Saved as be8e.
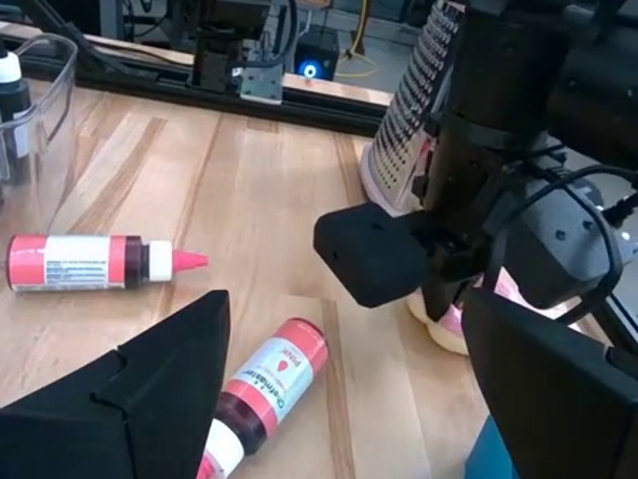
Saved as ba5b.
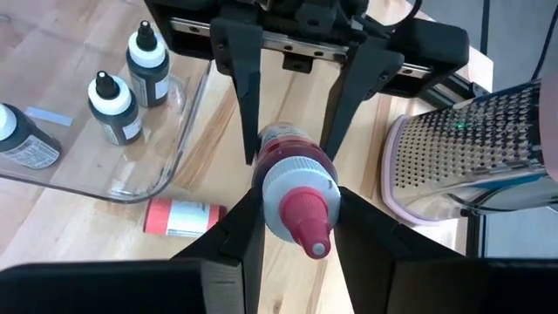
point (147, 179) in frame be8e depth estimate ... 0.413 m
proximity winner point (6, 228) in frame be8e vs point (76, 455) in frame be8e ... point (76, 455) in frame be8e
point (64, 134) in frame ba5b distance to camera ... 0.277 m
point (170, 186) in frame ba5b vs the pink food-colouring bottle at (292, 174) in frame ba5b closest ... the pink food-colouring bottle at (292, 174) in frame ba5b
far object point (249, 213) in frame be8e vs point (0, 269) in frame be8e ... point (249, 213) in frame be8e
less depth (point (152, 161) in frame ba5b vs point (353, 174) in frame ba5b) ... point (152, 161) in frame ba5b
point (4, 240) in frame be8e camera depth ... 0.298 m
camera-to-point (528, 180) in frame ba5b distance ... 0.250 m
